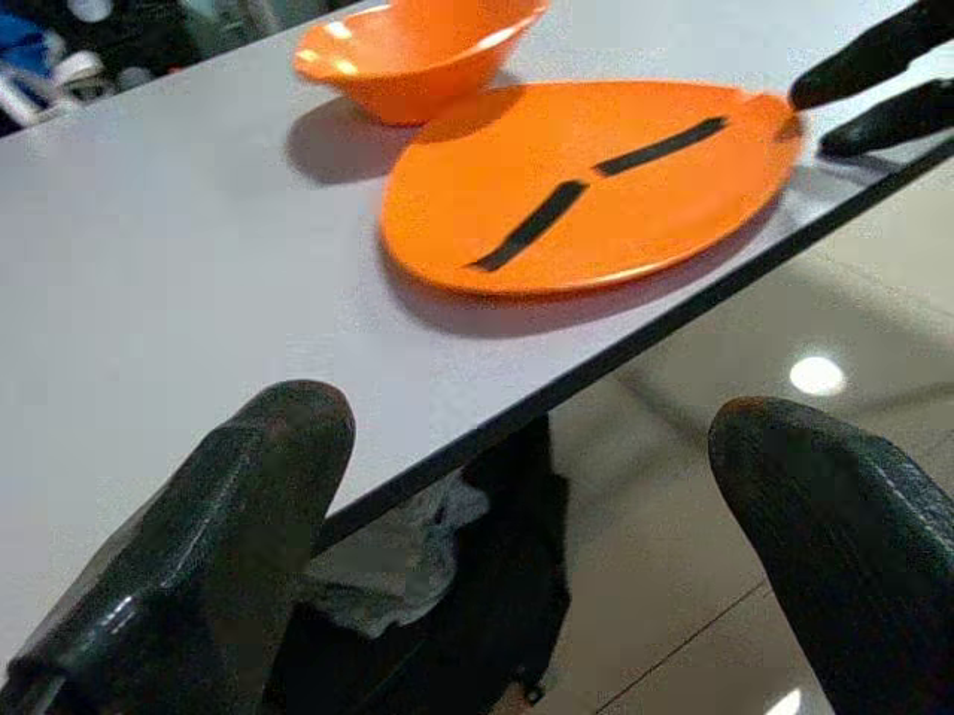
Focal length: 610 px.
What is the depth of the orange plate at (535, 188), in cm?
31.3
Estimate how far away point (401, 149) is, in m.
0.414
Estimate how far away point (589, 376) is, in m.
0.244
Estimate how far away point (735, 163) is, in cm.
30.5
